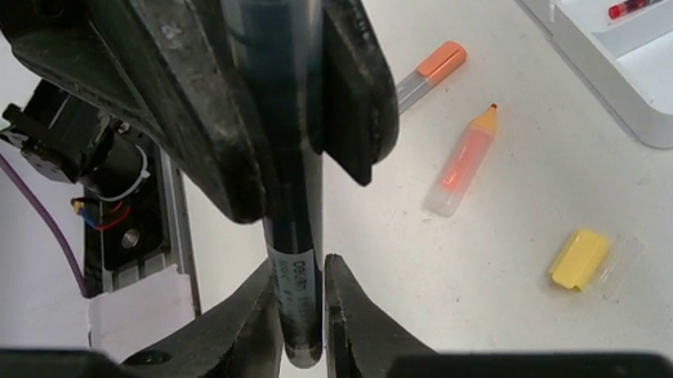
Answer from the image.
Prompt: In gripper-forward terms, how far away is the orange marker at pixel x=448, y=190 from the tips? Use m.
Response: 0.174 m more.

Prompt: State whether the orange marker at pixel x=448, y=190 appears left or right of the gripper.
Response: Hmm, right.

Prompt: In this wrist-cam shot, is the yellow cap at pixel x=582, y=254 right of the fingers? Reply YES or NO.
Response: YES

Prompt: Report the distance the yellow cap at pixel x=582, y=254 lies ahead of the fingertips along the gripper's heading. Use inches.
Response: The yellow cap at pixel x=582, y=254 is 4.1 in ahead.

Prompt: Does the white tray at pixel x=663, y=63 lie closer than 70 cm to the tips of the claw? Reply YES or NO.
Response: YES

